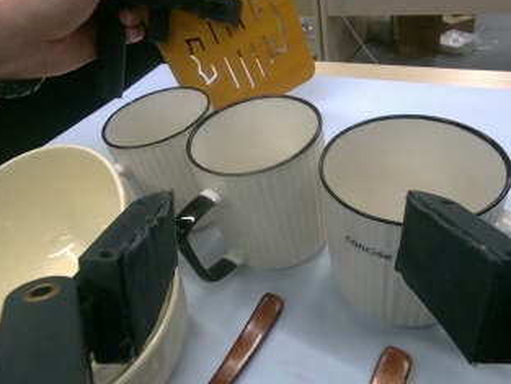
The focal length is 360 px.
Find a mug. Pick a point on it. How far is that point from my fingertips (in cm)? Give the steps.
Where the fingertips would meet: at (284, 209), depth ≈ 11.2 cm
Mug: at (255, 144), depth ≈ 26.9 cm
Ahead = object depth - fingertip depth = 26.9 - 11.2 = 15.7 cm
Right of the fingertips ≈ -0.9 cm
Down from the fingertips ≈ -4.0 cm
Distance = √(ahead² + right² + down²) = √(15.7² + (-0.9)² + (-4.0)²) = 16.2 cm
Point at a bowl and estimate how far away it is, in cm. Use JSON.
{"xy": [12, 234], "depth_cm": 20.4}
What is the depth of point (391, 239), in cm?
15.7
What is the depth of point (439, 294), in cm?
8.2
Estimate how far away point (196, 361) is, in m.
0.220
